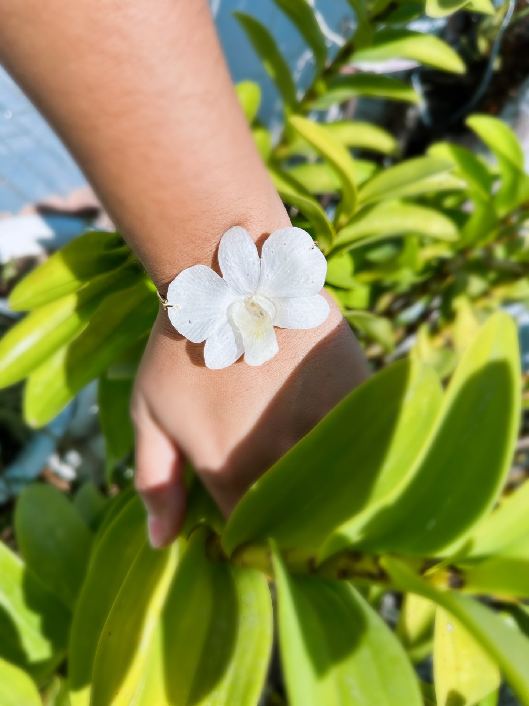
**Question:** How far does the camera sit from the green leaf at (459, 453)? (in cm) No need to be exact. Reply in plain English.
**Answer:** Seen from the camera, the green leaf at (459, 453) lies at a depth of 22 cm.

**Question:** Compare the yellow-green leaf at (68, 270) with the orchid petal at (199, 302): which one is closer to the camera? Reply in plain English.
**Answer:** Between the yellow-green leaf at (68, 270) and the orchid petal at (199, 302), the one more in the foreground is the orchid petal.

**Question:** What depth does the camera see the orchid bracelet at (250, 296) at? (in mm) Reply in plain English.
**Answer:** The estimated depth of the orchid bracelet at (250, 296) from the camera is 256 mm.

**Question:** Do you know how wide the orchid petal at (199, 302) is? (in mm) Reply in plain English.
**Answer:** To fit around the orchid petal at (199, 302), the fingers should spread 30 mm.

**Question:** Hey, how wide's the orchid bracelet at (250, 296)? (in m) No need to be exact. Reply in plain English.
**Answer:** The orchid bracelet at (250, 296) measures 0.06 m across.

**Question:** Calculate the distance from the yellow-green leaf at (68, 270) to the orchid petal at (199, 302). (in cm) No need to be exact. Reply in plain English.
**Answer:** Taking depth into account, the yellow-green leaf at (68, 270) and the orchid petal at (199, 302) are 8 cm apart.

